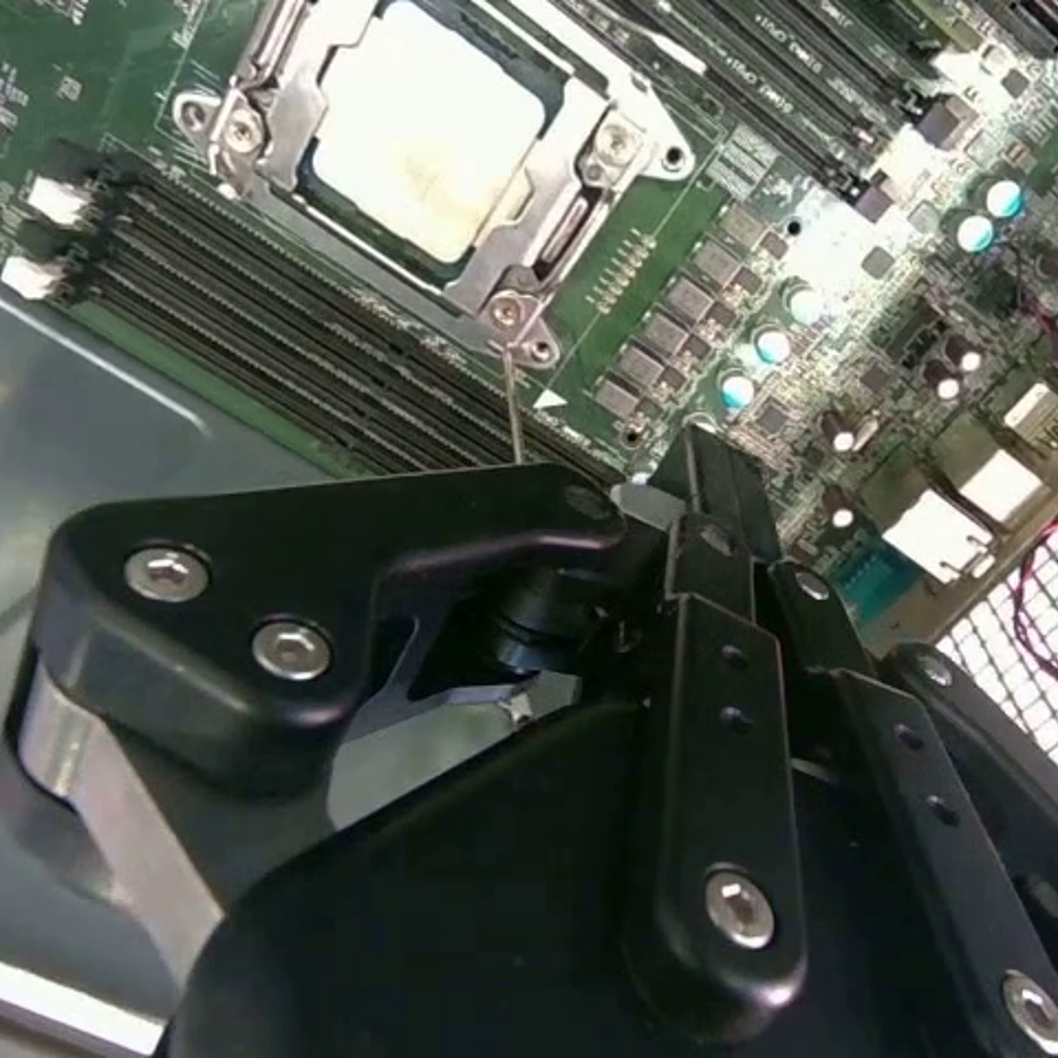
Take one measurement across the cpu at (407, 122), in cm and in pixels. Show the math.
Real size ≈ 4.3 cm
Edge pixels: (331, 73), (503, 184)
Size in the image = √((503 − 331)² + (184 − 73)²) = 205 px
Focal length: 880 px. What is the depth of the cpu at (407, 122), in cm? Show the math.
Distance = focal length × real size ÷ size in the image = 880 × 4.3 ÷ 205 = 18.5 cm
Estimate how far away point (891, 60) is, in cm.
18.9
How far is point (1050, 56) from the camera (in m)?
0.185
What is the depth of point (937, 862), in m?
0.075
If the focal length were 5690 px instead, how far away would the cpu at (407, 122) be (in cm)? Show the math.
Distance = focal length × real size ÷ size in the image = 5690 × 4.3 ÷ 205 = 119.4 cm
